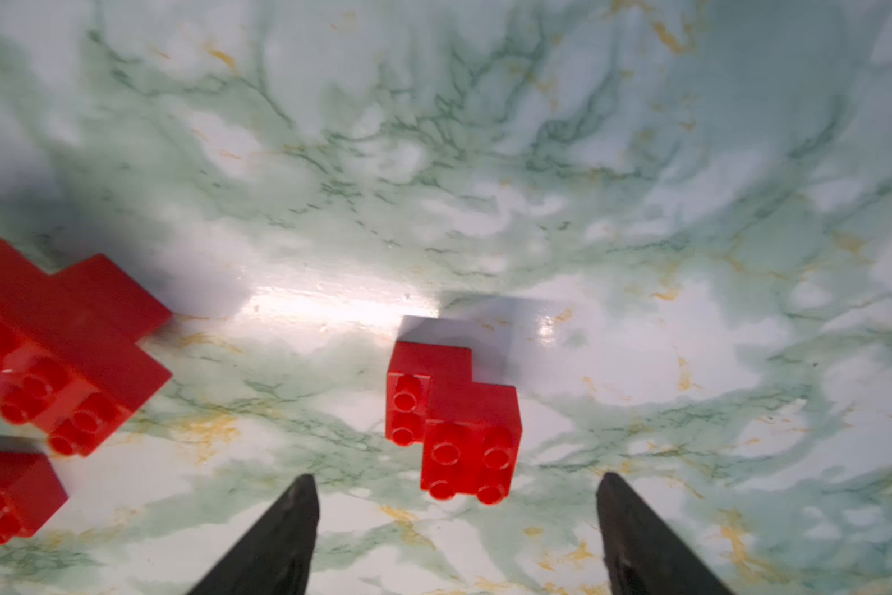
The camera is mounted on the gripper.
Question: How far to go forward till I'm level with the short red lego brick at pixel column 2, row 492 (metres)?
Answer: Approximately 0.046 meters.

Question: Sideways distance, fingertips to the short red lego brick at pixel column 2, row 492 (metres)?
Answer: 0.195 meters to the left.

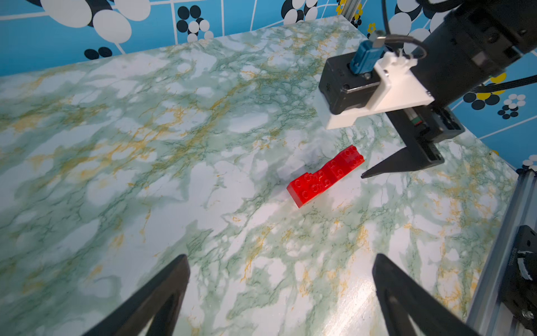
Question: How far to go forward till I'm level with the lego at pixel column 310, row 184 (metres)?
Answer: Approximately 0.150 meters.

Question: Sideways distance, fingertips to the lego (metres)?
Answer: 0.046 meters to the right.

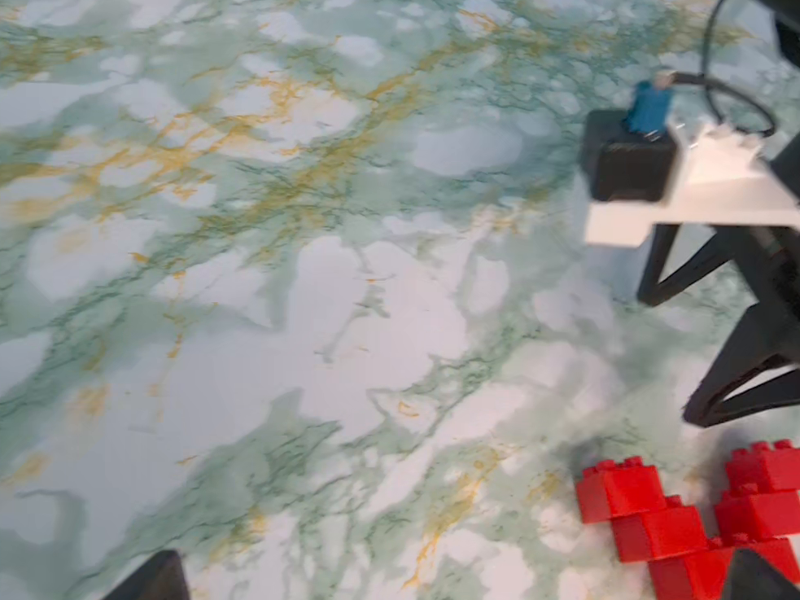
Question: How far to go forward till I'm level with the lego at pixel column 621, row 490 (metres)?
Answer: Approximately 0.130 meters.

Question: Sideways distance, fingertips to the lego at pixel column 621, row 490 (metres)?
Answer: 0.087 meters to the right.

